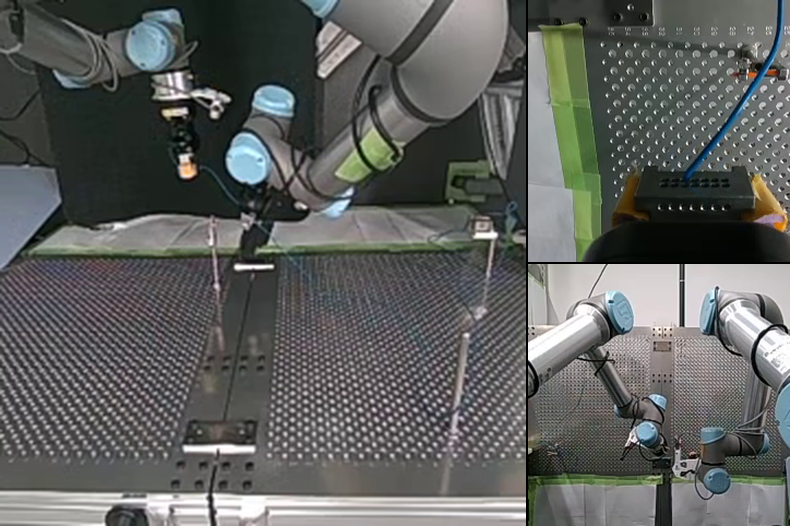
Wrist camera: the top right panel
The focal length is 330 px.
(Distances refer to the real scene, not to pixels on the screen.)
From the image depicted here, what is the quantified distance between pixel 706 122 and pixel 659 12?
138 mm

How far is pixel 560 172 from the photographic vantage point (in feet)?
1.526

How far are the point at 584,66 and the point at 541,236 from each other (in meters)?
0.272

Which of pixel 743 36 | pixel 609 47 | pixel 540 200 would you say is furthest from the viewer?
pixel 540 200

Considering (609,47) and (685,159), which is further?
(685,159)

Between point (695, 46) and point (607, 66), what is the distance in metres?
0.109

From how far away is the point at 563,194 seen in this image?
0.476m

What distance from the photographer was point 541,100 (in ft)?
1.432

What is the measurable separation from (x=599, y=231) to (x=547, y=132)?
15.8 cm

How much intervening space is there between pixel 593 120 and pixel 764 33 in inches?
9.19

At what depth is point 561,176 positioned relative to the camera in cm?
46.7

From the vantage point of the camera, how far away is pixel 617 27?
0.389 m

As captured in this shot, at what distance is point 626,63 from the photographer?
40.0 cm

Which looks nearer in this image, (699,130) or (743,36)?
(743,36)

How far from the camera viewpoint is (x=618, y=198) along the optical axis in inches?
18.13

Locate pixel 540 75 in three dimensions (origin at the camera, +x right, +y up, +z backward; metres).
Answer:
(-0.146, 0.068, -0.426)

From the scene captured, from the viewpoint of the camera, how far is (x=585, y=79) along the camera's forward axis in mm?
416

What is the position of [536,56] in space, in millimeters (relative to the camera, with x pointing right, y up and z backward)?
(-148, 90, -420)

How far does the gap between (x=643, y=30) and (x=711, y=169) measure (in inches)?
7.52

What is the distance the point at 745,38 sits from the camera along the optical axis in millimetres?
366

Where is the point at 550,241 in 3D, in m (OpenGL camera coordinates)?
(-0.163, -0.167, -0.511)

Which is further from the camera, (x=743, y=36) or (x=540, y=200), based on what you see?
(x=540, y=200)

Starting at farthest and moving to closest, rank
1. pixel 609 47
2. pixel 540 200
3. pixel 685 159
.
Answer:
1. pixel 540 200
2. pixel 685 159
3. pixel 609 47
